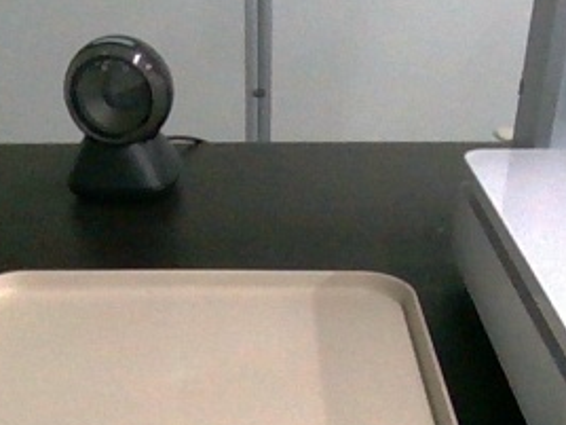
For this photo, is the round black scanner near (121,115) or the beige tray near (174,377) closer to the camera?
The beige tray is closest.
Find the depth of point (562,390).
374 mm from the camera.
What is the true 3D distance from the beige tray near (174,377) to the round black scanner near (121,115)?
Just about 305 mm.
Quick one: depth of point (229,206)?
It's roughly 734 mm from the lens.
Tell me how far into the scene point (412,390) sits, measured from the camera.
Roughly 479 mm.
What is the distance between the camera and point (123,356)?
Roughly 514 mm.
